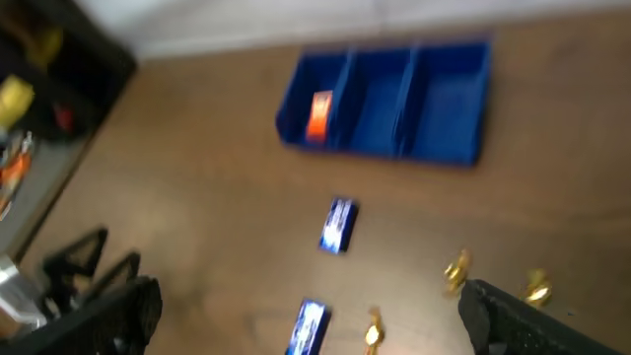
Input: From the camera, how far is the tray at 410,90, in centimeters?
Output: The camera is 44.4 cm from the tray at 410,90.
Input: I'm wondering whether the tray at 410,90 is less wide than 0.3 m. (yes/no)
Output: yes
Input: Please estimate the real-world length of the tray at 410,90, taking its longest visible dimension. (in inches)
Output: I'd say 11.6 in.
